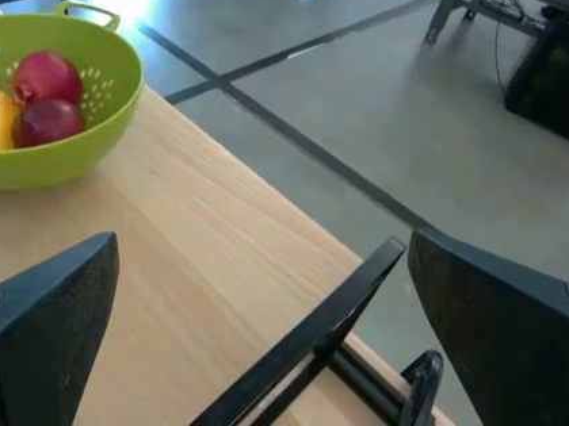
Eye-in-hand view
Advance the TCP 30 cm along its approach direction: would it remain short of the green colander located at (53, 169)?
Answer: nope
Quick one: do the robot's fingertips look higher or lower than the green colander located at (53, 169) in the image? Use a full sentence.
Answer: The robot's fingertips are lower in the image.
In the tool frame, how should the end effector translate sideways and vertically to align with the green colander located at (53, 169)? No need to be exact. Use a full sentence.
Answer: The sideways and vertical offset from the gripper's axis to the green colander located at (53, 169) is 4 in to the left and 1 in down.
